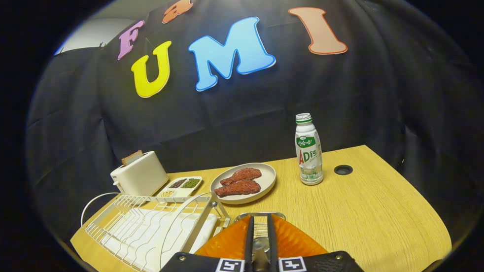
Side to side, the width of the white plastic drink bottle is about 58 millimeters.
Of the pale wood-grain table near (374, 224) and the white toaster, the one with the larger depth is the white toaster.
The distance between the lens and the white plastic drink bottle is 344 millimeters.
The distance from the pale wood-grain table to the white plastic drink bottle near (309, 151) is 225 millimeters.
